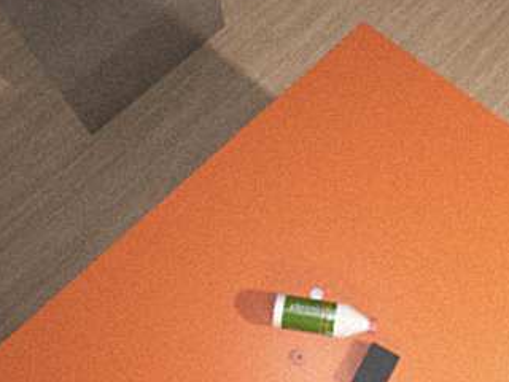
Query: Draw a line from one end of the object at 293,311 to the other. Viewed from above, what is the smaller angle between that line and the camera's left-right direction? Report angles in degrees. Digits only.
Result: 11
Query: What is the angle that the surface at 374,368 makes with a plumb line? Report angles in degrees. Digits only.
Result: 90
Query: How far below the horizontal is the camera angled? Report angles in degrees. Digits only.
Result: 64
